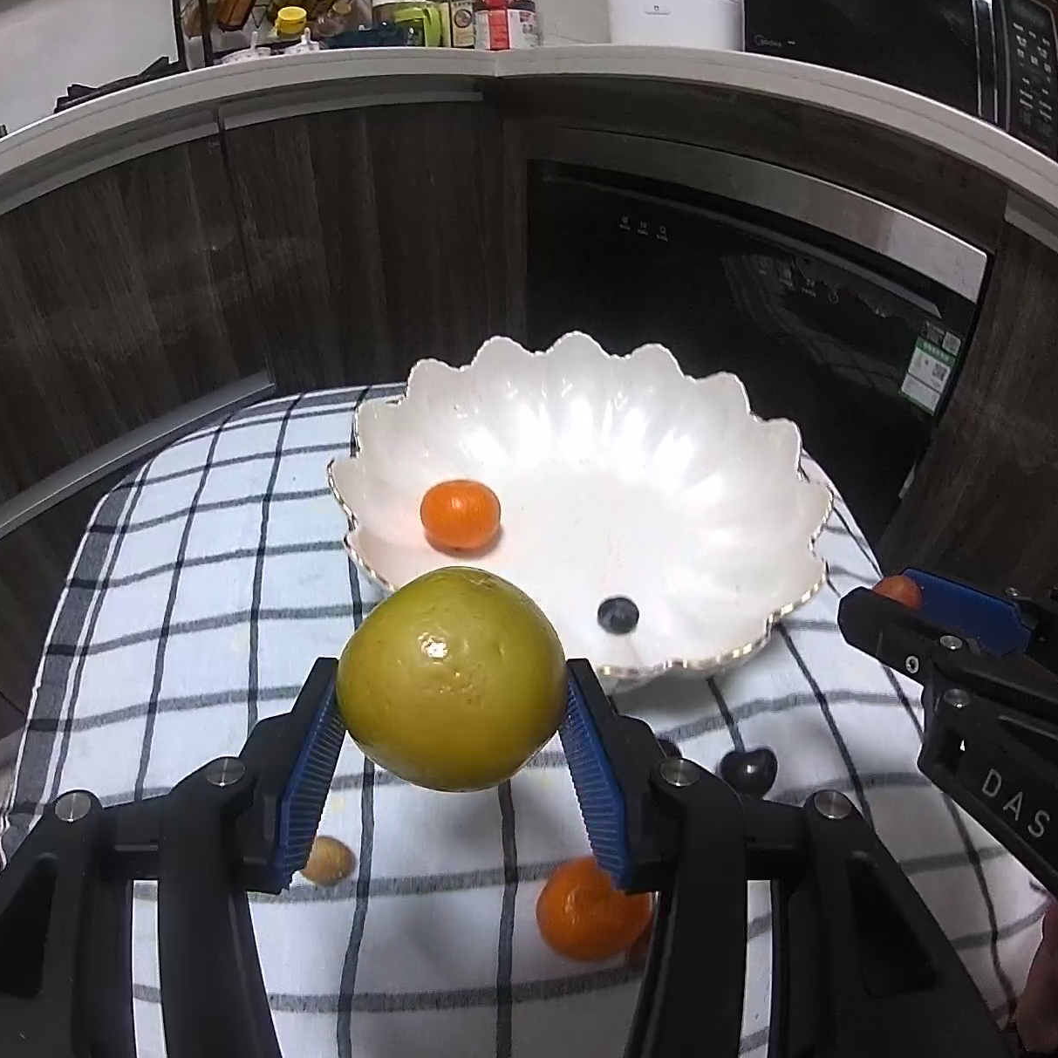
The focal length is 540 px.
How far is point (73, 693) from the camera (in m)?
0.25
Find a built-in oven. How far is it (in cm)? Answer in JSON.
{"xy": [746, 291], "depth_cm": 47.6}
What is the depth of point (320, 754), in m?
0.09
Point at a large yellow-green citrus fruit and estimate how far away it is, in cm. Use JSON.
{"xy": [451, 679], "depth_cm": 9.2}
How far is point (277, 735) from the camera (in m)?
0.09
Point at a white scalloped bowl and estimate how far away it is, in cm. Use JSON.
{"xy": [789, 466], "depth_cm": 28.3}
